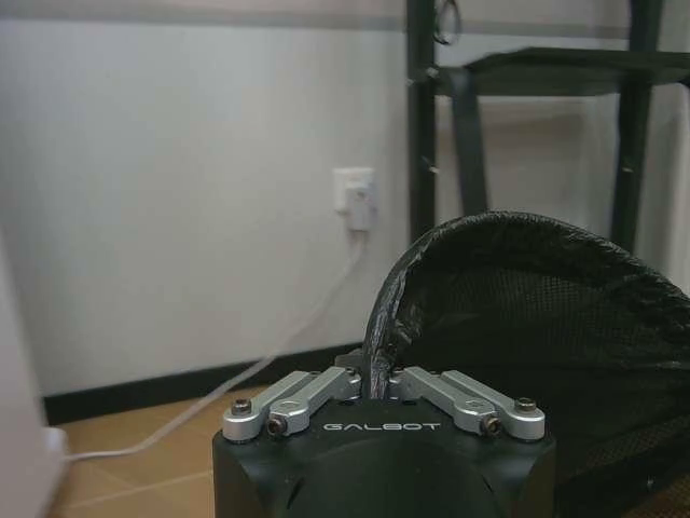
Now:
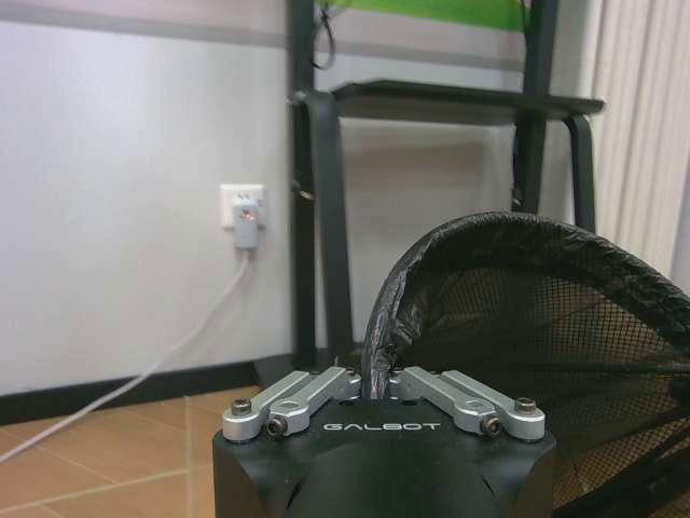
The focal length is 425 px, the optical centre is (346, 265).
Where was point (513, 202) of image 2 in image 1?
[622, 171]
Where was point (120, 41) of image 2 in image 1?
[244, 34]
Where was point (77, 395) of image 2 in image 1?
[210, 378]
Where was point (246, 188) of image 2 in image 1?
[358, 171]
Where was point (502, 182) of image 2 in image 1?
[601, 154]
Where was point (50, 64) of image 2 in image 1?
[184, 61]
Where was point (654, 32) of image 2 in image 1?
out of view
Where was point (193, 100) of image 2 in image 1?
[310, 88]
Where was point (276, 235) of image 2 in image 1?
[386, 217]
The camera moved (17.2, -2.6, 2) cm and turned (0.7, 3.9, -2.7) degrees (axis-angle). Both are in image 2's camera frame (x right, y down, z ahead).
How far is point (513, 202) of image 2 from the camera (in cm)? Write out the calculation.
In image 1: (622, 171)
Lens distortion: small
Corrected for the turn = (622, 171) rotated by (-0.7, -3.9, 2.7) degrees = (586, 192)
Shift in x = 586 - 513 = 73 px
Pixels from centre = 586 - 346 = 240 px
Depth = (focal length · move right - pixels from centre · move ahead) / shift = (425 · 17.2 - 240 · 2) / 73 = (7310 - 480) / 73 = 6830 / 73 = 93.6 cm
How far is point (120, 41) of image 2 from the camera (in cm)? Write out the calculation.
In image 1: (244, 34)
Lens distortion: small
Corrected for the turn = (244, 34) rotated by (-0.7, -3.9, 2.7) degrees = (225, 31)
Shift in x = 225 - 120 = 105 px
Pixels from centre = 225 - 346 = -121 px
Depth = (focal length · move right - pixels from centre · move ahead) / shift = (425 · 17.2 - (-121) · 2) / 105 = (7310 - (-242)) / 105 = 7552 / 105 = 71.9 cm
